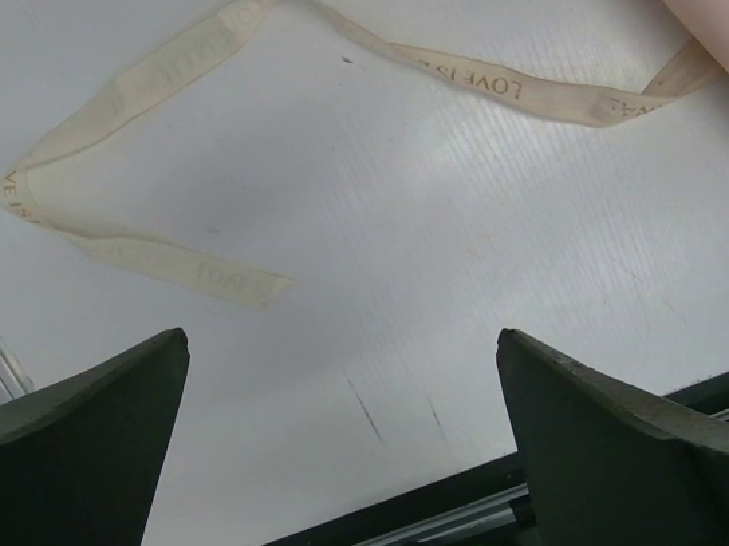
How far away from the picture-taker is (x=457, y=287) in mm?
328

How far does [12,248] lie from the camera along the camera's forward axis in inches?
13.29

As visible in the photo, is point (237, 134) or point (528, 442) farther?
point (237, 134)

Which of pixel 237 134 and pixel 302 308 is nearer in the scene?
pixel 237 134

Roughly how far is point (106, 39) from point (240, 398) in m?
0.239

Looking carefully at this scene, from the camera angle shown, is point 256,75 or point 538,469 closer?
point 538,469

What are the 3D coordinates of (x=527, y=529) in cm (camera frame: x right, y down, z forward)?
(11.2, 17.6, 36.0)

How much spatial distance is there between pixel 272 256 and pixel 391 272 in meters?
0.075

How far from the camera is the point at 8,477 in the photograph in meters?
0.069

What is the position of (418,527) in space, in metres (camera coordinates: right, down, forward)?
(0.039, 0.182, 0.372)

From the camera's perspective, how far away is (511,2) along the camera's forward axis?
0.956ft

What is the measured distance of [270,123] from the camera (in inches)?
12.30

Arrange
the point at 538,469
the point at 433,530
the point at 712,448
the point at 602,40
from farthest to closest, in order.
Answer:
the point at 433,530 → the point at 602,40 → the point at 538,469 → the point at 712,448

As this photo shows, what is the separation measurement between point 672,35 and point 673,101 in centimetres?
3.5

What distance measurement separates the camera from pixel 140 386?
4.48 inches

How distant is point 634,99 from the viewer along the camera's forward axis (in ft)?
0.982

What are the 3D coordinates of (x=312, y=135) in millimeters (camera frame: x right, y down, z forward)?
(-31, -82, 313)

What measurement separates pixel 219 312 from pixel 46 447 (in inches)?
10.46

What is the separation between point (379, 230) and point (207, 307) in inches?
4.84

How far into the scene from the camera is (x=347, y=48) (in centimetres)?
30.1

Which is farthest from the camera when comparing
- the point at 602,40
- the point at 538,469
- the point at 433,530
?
the point at 433,530

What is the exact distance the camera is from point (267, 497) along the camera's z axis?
1.203ft

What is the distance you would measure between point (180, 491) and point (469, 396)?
21.7cm
